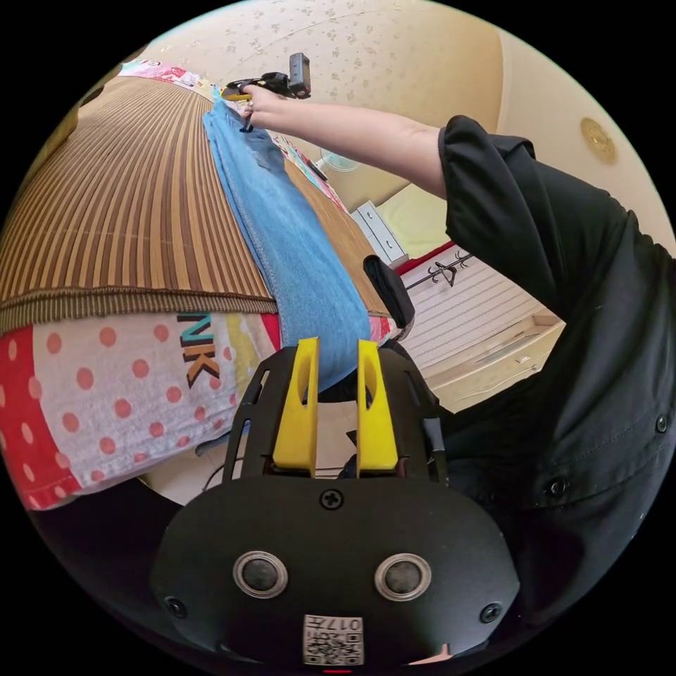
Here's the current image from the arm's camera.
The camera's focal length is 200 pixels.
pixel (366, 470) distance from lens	6.0 centimeters.
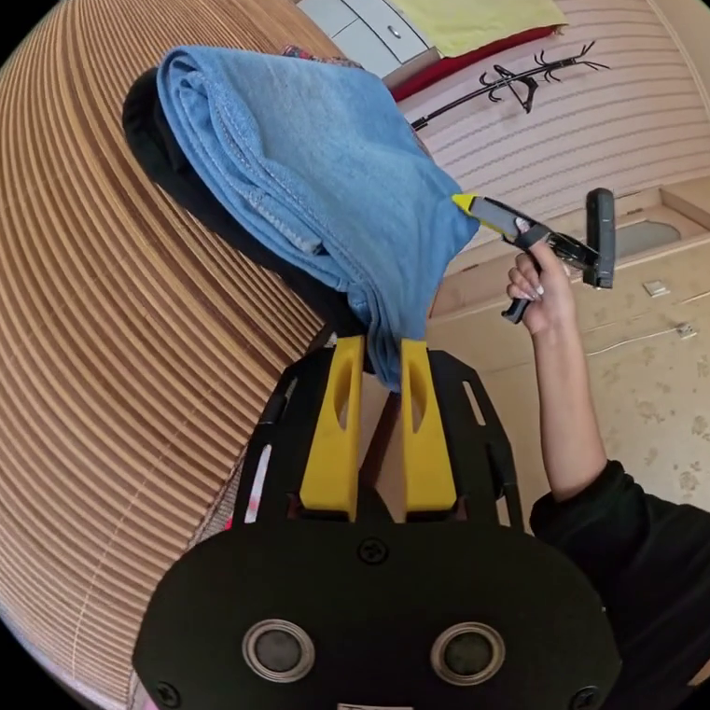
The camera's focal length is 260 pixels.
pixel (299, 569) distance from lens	4.4 centimeters.
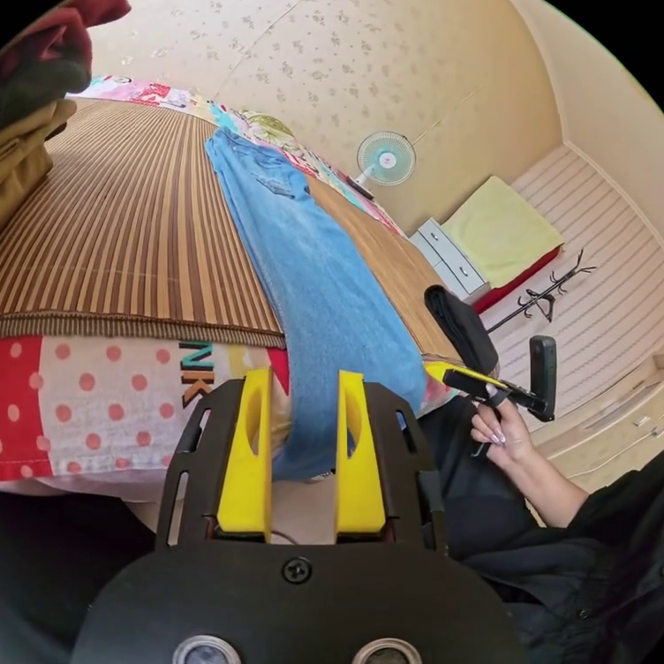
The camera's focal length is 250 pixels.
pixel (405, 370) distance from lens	40.4 centimeters.
